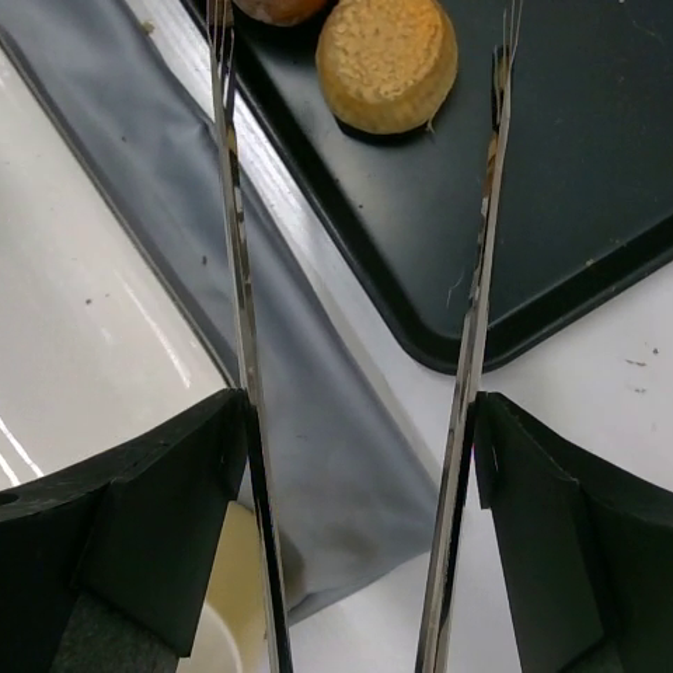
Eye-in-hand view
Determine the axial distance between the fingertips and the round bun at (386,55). Still 16.2 centimeters.
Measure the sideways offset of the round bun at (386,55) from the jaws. Just about 0.7 centimeters right.
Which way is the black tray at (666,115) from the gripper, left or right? Right for the black tray at (666,115).
